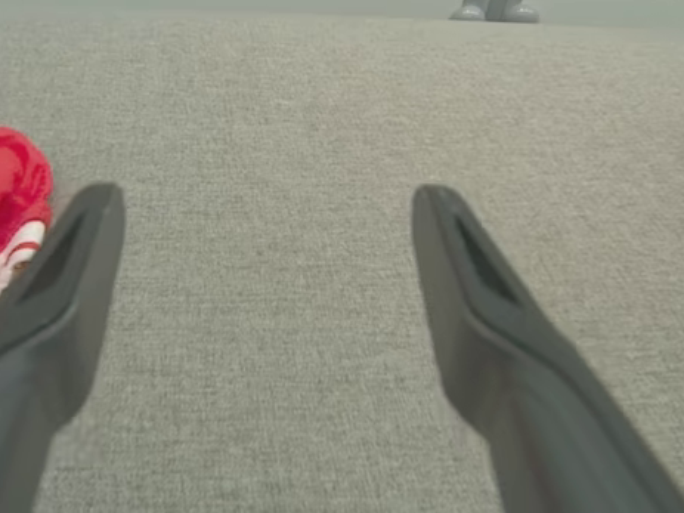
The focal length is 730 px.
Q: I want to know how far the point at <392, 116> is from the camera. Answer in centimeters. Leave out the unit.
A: 32.6
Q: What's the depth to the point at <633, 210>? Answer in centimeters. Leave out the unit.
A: 29.7
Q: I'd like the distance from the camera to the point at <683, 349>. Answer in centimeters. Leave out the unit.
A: 24.9
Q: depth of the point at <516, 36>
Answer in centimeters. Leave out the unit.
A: 43.4
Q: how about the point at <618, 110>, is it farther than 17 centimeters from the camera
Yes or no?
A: Yes
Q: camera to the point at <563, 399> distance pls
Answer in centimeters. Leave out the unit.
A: 7.7
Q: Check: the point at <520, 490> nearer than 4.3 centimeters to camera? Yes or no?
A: No
